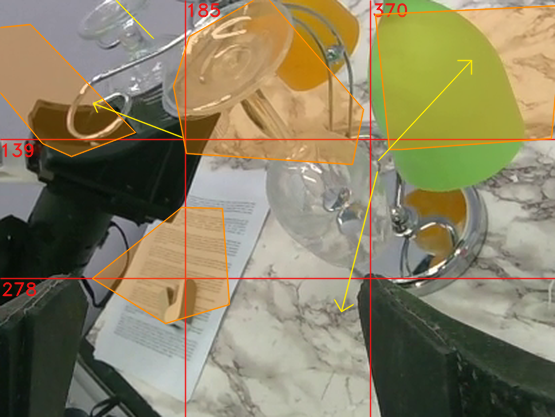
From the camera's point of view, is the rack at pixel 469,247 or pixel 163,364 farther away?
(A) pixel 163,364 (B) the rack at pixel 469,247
(A) pixel 163,364
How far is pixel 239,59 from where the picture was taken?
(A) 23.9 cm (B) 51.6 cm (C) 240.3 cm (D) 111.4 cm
(A) 23.9 cm
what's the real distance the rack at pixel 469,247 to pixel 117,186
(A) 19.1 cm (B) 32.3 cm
(B) 32.3 cm
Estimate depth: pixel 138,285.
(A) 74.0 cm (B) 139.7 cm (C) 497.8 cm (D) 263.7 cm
(A) 74.0 cm
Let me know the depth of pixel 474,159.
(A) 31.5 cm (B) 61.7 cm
(A) 31.5 cm
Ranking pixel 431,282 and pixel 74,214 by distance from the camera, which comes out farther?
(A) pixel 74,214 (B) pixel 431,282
(B) pixel 431,282
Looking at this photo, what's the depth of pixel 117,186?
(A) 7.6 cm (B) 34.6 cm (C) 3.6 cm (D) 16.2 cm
(B) 34.6 cm
